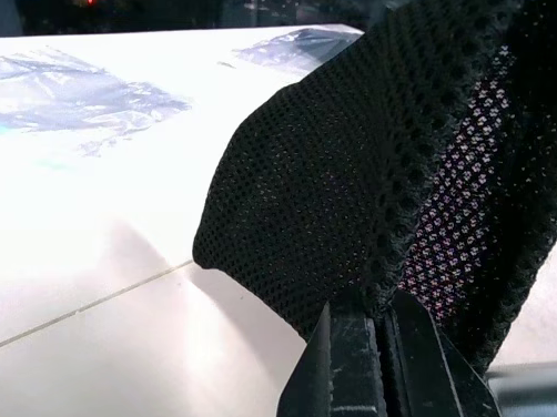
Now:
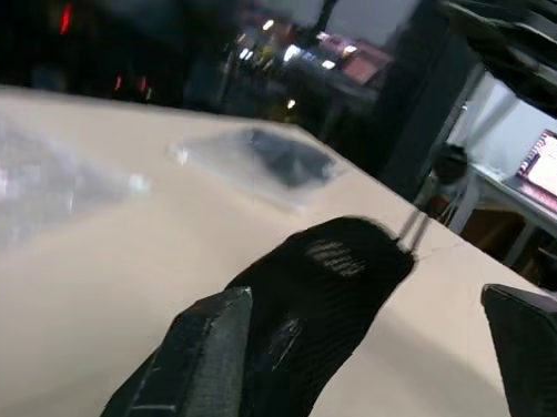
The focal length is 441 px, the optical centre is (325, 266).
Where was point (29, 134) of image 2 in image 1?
[93, 62]
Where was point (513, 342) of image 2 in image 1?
on the gripper
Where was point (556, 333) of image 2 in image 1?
on the gripper
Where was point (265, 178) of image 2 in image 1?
hidden
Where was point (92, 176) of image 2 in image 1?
[160, 89]
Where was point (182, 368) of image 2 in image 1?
on the gripper
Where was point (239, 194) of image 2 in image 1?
hidden
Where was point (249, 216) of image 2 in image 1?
hidden
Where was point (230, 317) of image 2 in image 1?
on the gripper
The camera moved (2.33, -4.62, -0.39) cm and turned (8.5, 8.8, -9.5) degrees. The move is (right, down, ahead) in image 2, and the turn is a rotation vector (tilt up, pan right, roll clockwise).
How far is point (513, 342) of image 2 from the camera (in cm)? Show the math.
In image 1: it moves with the camera, so can't triangulate
Depth ~ 8.7 cm
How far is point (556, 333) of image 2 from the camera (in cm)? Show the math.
In image 1: it moves with the camera, so can't triangulate
Depth ~ 7.1 cm
